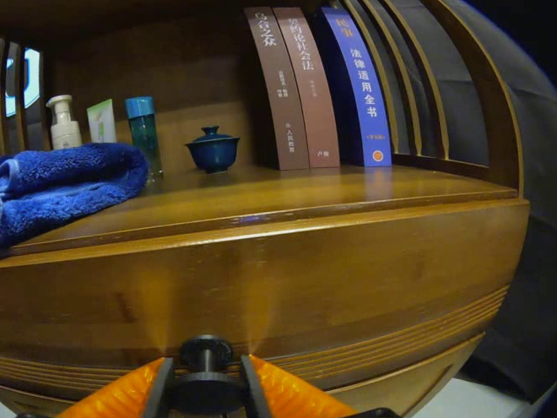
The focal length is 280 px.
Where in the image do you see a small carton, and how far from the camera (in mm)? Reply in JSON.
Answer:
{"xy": [100, 122], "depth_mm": 306}

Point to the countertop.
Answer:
(267, 191)

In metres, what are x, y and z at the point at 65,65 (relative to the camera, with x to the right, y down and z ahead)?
(-0.354, -0.338, 0.332)

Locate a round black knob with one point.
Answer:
(206, 372)

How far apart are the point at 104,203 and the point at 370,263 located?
177mm

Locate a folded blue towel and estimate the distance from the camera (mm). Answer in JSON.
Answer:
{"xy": [35, 191], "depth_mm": 125}

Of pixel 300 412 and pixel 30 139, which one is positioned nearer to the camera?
pixel 300 412

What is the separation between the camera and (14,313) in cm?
8.2

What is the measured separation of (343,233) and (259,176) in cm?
17.3

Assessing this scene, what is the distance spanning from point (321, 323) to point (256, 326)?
3.1 centimetres

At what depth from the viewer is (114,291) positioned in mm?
94

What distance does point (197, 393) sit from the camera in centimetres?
8.1

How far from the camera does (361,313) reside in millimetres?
122

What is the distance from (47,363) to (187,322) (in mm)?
97

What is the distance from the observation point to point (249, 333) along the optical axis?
109mm

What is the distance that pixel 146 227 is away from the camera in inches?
4.27

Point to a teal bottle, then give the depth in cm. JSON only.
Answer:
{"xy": [145, 133], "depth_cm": 32.4}

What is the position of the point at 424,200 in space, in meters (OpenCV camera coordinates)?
(0.081, -0.008, 0.137)

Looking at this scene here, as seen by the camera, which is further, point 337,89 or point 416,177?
point 337,89

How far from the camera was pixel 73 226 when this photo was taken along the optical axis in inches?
4.93

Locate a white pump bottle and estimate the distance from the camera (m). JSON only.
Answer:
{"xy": [65, 122], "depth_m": 0.286}

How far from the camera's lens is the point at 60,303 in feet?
0.291

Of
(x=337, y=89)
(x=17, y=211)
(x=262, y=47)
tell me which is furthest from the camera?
(x=337, y=89)
